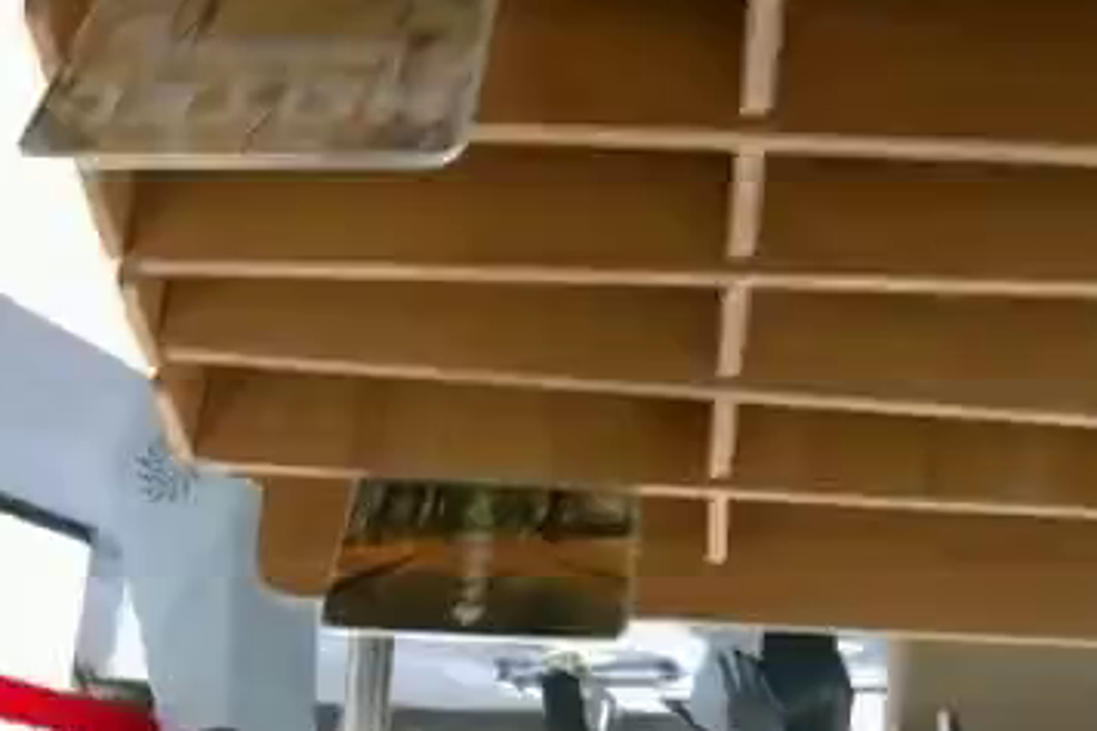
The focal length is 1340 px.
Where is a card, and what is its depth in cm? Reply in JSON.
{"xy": [488, 553], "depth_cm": 25.0}
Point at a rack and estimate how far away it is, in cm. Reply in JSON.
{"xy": [1024, 202], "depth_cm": 20.8}
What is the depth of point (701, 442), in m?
0.252
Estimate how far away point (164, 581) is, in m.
1.533
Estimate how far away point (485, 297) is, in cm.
24.2
